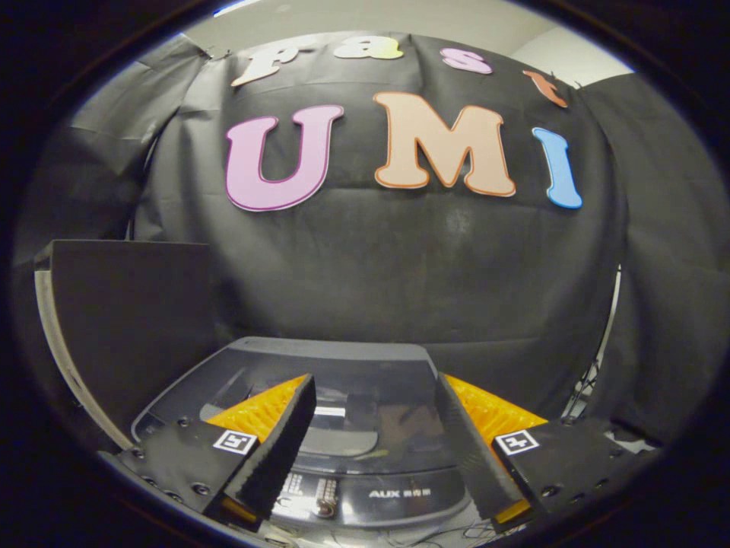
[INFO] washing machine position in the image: (347, 365)
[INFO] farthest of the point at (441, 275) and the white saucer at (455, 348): Can't see any white saucer
